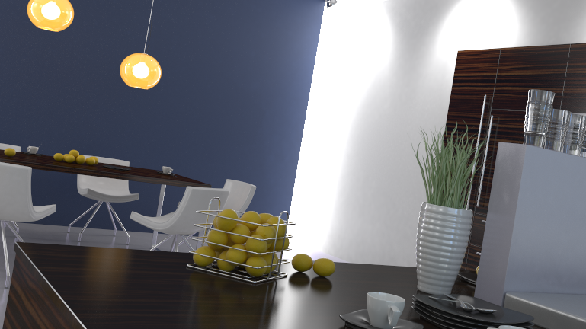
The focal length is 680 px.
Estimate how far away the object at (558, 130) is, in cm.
192.2
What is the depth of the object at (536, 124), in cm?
187.6
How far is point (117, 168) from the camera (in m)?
5.916
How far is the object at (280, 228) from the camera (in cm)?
174.8
